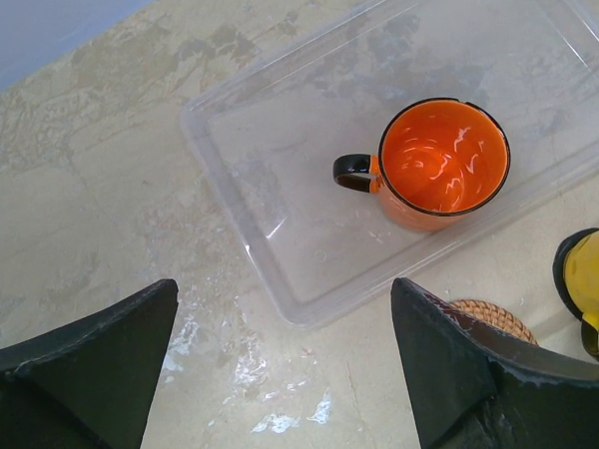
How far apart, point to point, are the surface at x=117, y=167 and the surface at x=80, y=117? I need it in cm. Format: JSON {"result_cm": 7.5}
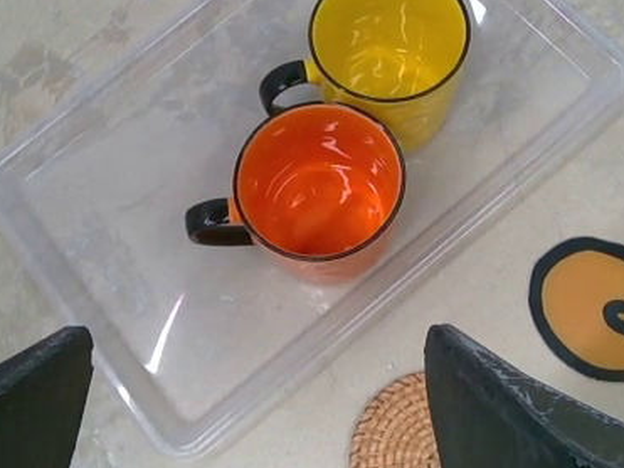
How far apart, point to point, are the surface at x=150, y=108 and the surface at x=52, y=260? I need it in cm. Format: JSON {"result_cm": 12.3}
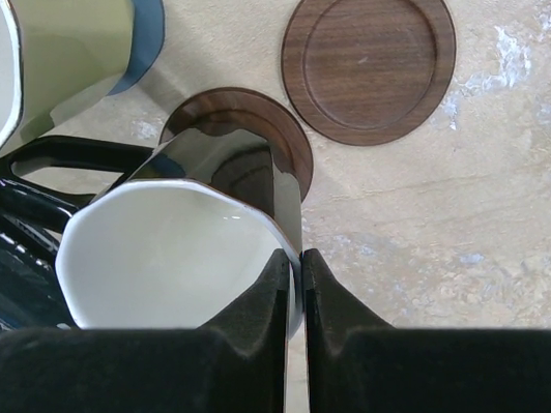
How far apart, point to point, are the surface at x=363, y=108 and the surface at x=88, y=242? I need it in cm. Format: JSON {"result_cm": 15.2}
